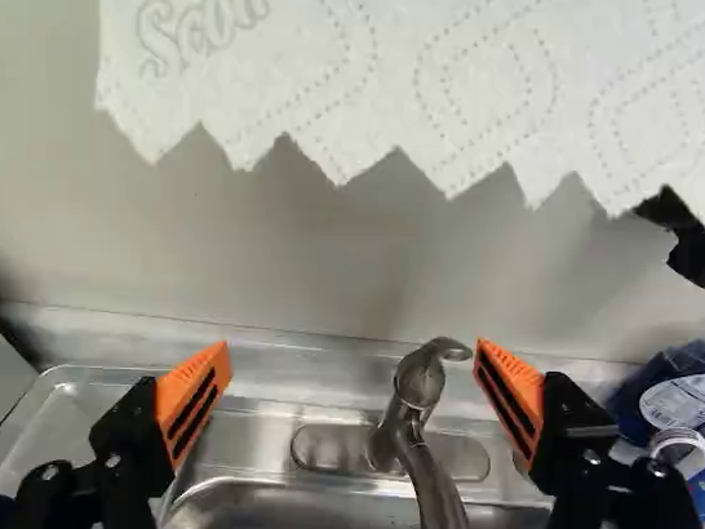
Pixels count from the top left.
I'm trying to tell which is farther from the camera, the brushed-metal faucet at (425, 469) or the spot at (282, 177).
the spot at (282, 177)
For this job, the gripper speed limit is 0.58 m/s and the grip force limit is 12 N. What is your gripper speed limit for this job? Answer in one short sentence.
My gripper speed limit is 0.58 m/s.
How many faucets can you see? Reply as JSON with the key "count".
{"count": 1}
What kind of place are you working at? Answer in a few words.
At a metal sink
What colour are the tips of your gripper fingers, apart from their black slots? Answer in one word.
Orange
